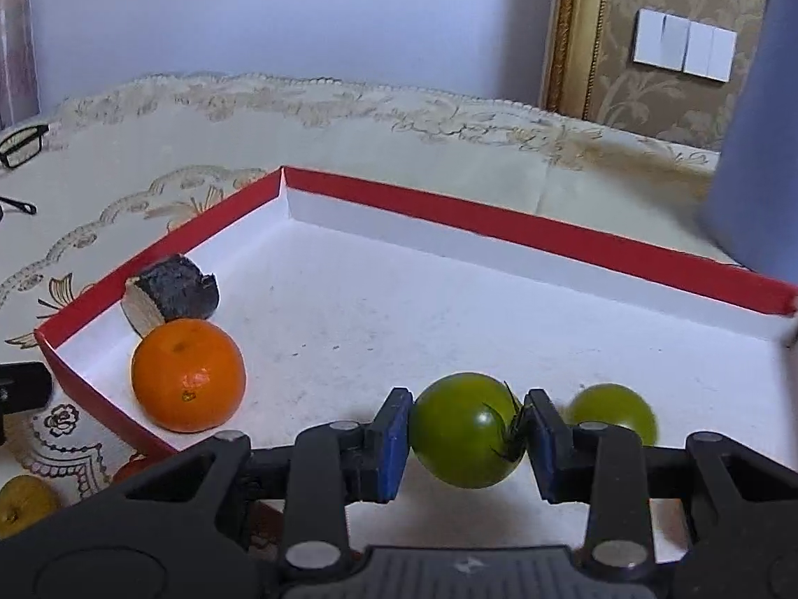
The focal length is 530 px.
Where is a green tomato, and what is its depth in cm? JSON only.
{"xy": [464, 417], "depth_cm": 12.4}
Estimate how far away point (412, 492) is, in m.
0.167
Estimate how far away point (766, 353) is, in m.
0.237
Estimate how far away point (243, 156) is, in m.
0.405
